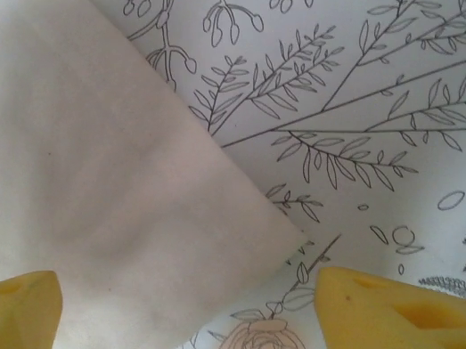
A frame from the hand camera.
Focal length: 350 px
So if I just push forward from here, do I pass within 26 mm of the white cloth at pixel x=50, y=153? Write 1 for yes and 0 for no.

0

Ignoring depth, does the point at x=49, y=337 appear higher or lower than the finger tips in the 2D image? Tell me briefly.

In the 2D image, the point at x=49, y=337 appears lower than the finger tips.

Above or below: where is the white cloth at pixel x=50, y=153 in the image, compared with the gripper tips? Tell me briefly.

In the image, the white cloth at pixel x=50, y=153 is above the gripper tips.

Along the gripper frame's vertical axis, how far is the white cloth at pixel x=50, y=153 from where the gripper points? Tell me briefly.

Go 2.4 cm up.

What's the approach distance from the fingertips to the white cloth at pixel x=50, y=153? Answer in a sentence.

In the pointing direction, the distance still to close between the jaws and the white cloth at pixel x=50, y=153 is 3.4 cm.

